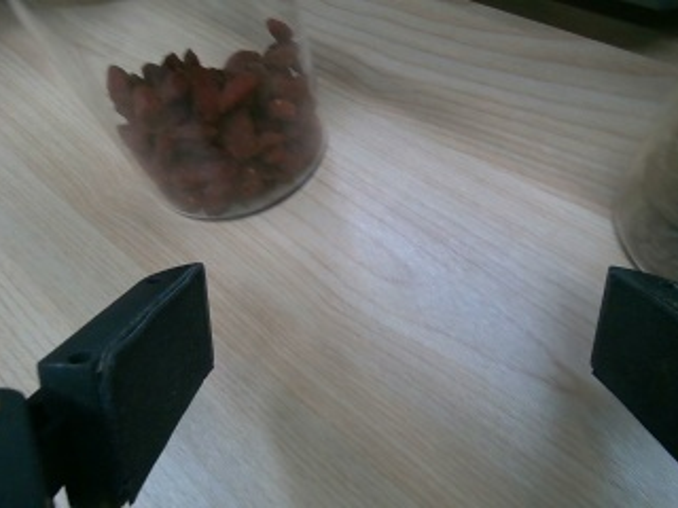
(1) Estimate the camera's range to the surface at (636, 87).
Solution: 15.0cm
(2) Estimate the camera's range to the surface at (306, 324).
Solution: 12.4cm
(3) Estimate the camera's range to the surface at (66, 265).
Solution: 14.9cm
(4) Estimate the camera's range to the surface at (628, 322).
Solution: 7.7cm
